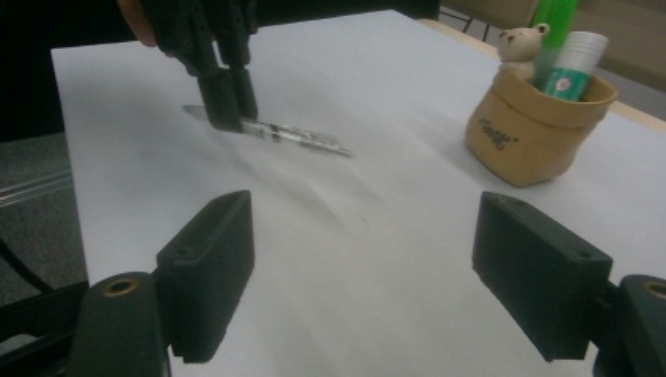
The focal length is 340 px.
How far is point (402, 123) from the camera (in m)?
0.327
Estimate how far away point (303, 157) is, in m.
0.278
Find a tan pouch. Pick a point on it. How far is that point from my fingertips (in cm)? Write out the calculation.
Where the fingertips would meet: pixel (359, 214), depth ≈ 11.2 cm
Tan pouch: pixel (530, 128), depth ≈ 24.0 cm
Forward = object depth - fingertip depth = 24.0 - 11.2 = 12.8 cm
Right of the fingertips ≈ 13.2 cm
Down from the fingertips ≈ -5.2 cm
Distance = sqrt(forward^2 + right^2 + down^2) = sqrt(12.8^2 + 13.2^2 + (-5.2)^2) = 19.1 cm
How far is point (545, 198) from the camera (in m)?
0.266
